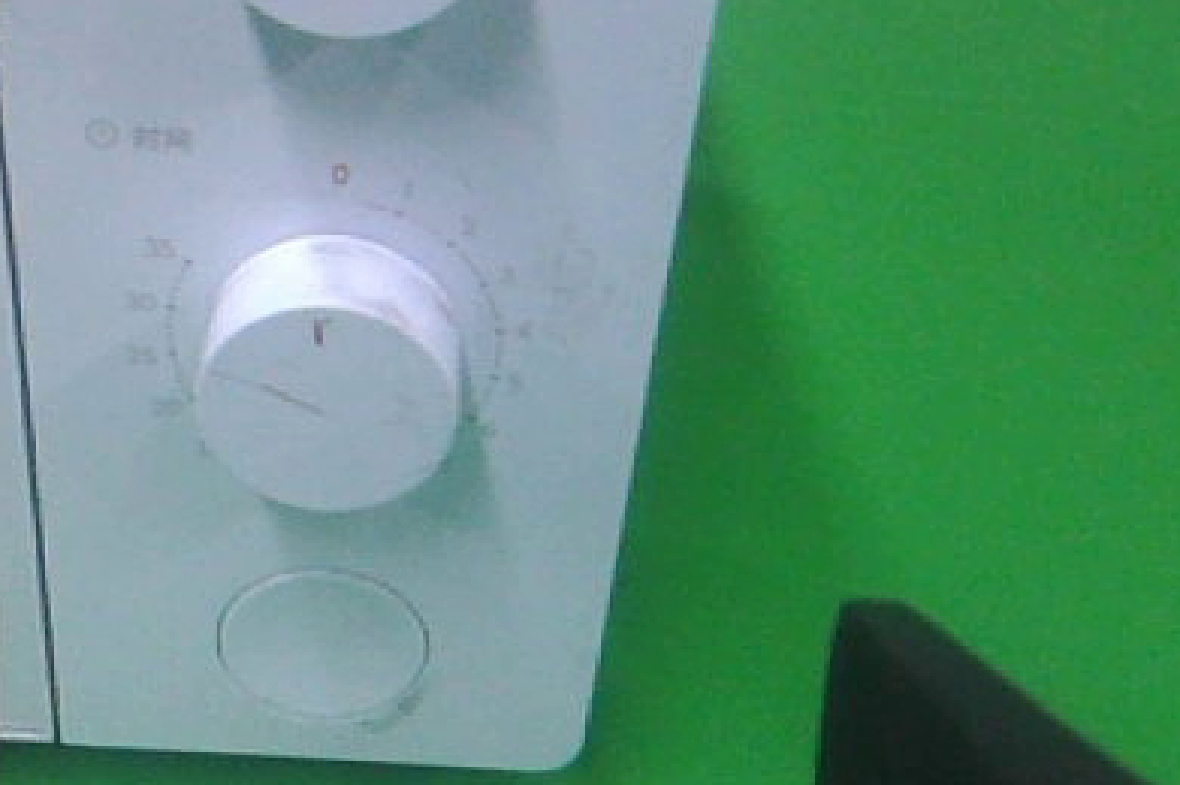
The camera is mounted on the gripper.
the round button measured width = 3.5 centimetres.
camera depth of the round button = 25.2 centimetres.
